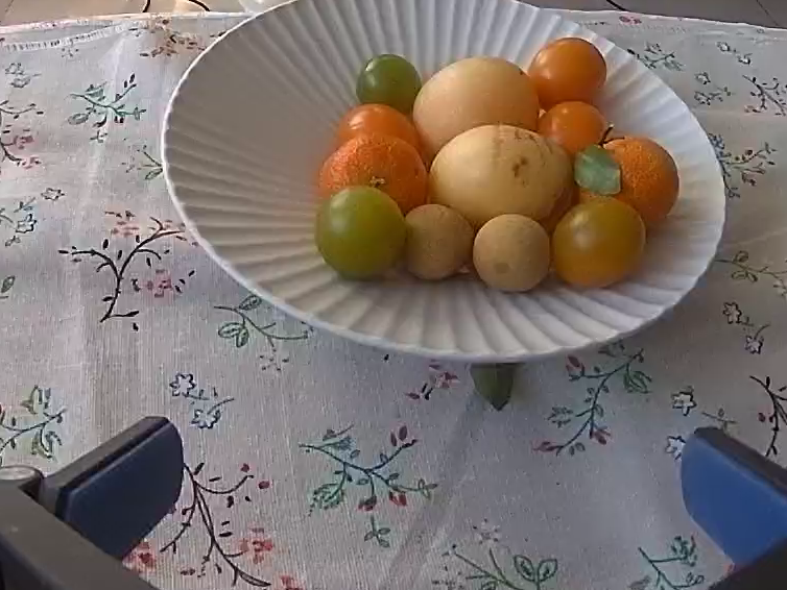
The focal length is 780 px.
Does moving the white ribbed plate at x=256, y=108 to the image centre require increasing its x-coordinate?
Yes
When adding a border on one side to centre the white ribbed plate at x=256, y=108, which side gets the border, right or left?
Left
